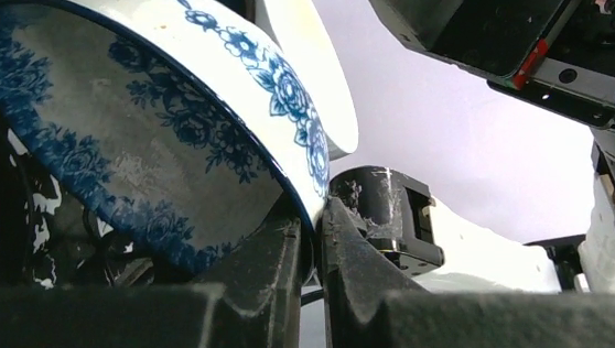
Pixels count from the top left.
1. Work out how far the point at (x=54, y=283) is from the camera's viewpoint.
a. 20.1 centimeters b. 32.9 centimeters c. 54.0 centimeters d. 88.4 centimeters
a.
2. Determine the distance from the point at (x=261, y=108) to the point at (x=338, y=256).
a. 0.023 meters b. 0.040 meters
b.
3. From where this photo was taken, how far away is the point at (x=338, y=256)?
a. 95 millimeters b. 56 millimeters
a.
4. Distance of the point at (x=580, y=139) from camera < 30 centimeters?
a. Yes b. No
b.
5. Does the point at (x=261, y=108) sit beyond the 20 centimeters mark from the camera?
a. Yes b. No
b.
